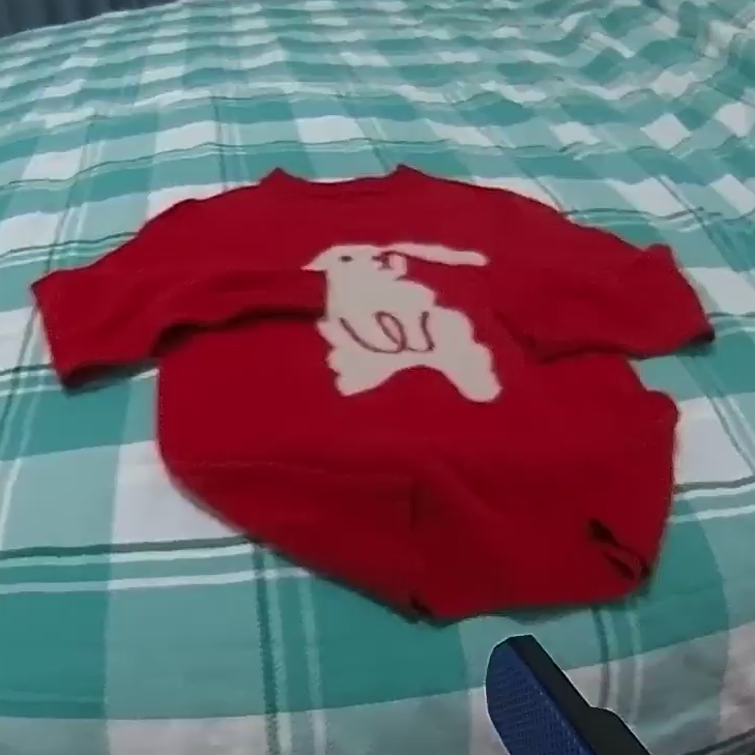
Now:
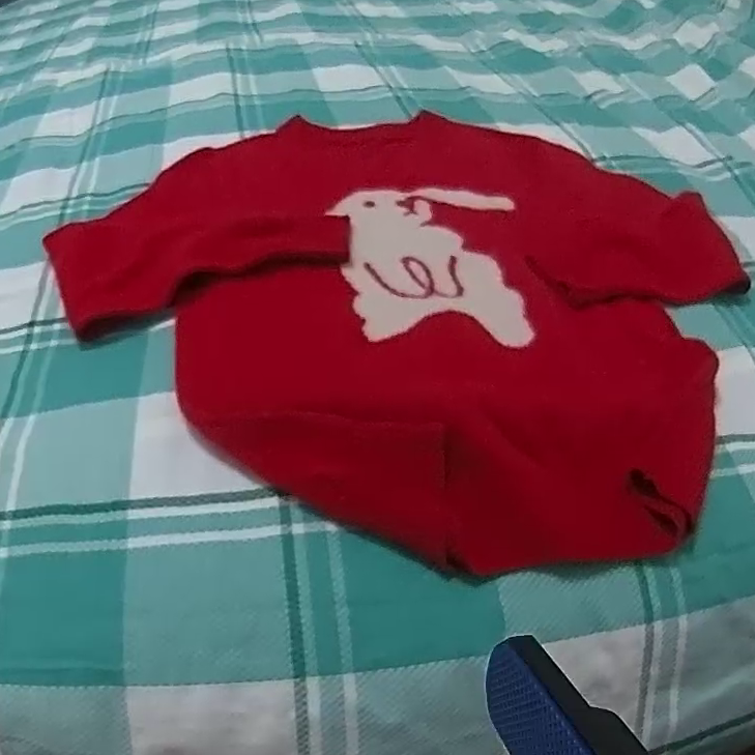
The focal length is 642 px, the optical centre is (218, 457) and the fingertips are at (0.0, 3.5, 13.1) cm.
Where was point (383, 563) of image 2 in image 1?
[351, 606]
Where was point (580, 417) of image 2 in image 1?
[541, 469]
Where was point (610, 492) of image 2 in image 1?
[569, 539]
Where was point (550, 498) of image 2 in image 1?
[511, 546]
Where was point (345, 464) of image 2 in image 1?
[316, 513]
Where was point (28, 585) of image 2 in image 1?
[14, 622]
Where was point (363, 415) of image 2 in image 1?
[334, 466]
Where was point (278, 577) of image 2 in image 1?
[252, 618]
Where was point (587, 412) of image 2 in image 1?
[549, 464]
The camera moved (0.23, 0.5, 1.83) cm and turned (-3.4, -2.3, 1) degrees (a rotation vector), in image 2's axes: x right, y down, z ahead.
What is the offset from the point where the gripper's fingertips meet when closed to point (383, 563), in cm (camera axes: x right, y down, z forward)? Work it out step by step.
Same point in image 1: (351, 606)
Lens distortion: small
With the camera's turn undone = (351, 606) rotated by (3.4, 2.3, -1) degrees = (379, 565)
Shift in x = 379 - 383 = -4 px, too small to triangulate
Depth by eye ≈ 27.9 cm
Right of the camera ≈ 7.4 cm
Down from the camera ≈ 4.8 cm
Offset = (right, down, depth) - fingertips = (7.4, 4.8, 27.9) - (0.0, 3.5, 13.1) = (7.4, 1.3, 14.8) cm
Would the fingertips close on that exact spot? no
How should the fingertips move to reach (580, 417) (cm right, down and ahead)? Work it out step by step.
Same point in image 1: (541, 469)
Lens distortion: too large to triangulate
Depth by eye ≈ 28.9 cm
Right of the camera ≈ 18.4 cm
Down from the camera ≈ -2.0 cm
Offset = (right, down, depth) - fingertips = (18.4, -2.0, 28.9) - (0.0, 3.5, 13.1) = (18.4, -5.5, 15.8) cm
Would the fingertips close on that exact spot? no
